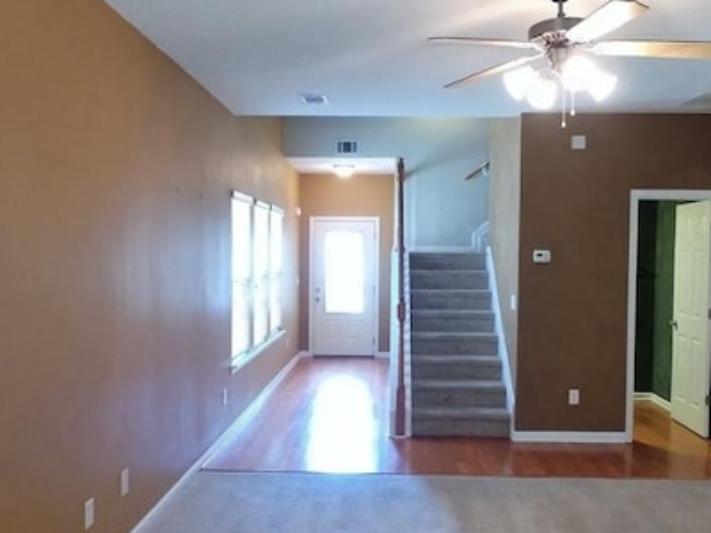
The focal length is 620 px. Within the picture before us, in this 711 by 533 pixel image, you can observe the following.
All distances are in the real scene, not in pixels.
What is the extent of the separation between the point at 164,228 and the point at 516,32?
2190 mm

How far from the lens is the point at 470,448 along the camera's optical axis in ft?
15.6

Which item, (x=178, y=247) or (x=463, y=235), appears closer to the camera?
(x=178, y=247)

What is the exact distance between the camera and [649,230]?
6.48 meters

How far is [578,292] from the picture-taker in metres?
4.91

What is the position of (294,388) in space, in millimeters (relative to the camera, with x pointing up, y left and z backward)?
(-1344, 675, -6866)

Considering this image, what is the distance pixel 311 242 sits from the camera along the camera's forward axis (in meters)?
8.89

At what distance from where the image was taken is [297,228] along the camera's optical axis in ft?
28.3

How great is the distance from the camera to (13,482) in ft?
7.11

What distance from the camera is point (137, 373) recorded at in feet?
10.5

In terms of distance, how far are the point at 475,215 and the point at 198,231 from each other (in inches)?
187

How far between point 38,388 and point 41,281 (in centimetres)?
39

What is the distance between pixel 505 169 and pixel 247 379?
302 centimetres

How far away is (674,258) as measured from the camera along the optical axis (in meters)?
5.90

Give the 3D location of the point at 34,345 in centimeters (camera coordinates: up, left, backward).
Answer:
(-29, 116, -228)

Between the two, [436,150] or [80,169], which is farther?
[436,150]

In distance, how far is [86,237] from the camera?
2645 millimetres

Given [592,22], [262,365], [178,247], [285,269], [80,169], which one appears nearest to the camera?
[592,22]

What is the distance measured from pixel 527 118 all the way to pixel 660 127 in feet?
3.49

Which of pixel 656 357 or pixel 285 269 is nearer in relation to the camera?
pixel 656 357

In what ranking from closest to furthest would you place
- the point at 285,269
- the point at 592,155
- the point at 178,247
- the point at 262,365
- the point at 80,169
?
the point at 80,169
the point at 178,247
the point at 592,155
the point at 262,365
the point at 285,269

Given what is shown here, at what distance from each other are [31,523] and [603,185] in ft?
14.4

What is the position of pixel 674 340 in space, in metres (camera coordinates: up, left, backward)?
(-0.69, -2.98, -5.68)
